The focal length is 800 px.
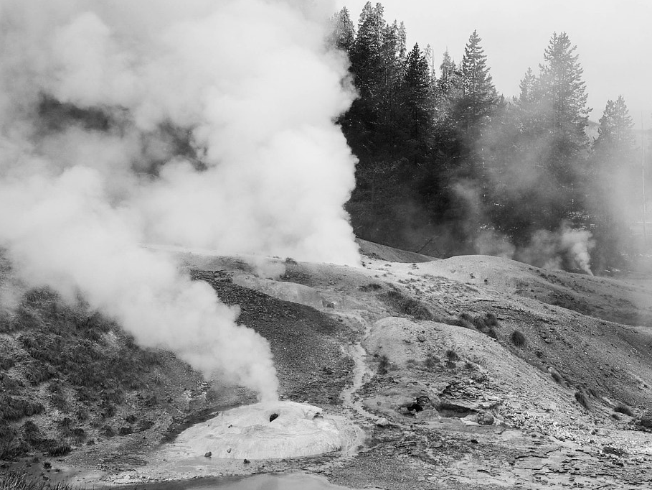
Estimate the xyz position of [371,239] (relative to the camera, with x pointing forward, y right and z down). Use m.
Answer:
(55.94, 3.24, -0.43)

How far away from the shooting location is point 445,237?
191 feet

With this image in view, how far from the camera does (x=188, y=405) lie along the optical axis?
20549mm

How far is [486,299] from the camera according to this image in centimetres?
3136

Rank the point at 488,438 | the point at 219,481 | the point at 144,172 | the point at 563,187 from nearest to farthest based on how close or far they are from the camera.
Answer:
the point at 219,481 < the point at 488,438 < the point at 144,172 < the point at 563,187

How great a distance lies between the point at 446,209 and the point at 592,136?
77.8 ft

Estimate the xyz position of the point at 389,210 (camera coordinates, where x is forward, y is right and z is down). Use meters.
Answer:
(57.50, 4.63, -2.56)

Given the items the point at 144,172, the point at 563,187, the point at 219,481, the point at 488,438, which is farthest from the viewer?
the point at 563,187

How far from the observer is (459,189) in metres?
57.7

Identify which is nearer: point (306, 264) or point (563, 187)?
point (306, 264)

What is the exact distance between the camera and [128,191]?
29.5 m

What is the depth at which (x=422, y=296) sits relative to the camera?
2924 centimetres

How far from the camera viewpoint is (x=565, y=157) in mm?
58031

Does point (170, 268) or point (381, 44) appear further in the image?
point (381, 44)

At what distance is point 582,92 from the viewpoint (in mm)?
60799

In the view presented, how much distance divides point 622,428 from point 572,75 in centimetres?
4372

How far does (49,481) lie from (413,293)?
16356mm

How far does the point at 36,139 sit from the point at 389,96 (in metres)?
31.8

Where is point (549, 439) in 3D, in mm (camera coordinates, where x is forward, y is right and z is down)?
(19348, 5435, 4689)

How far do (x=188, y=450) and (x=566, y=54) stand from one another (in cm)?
5118

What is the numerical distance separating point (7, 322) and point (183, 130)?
1263cm

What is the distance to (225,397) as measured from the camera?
20907 millimetres

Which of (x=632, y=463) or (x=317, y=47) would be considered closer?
(x=632, y=463)
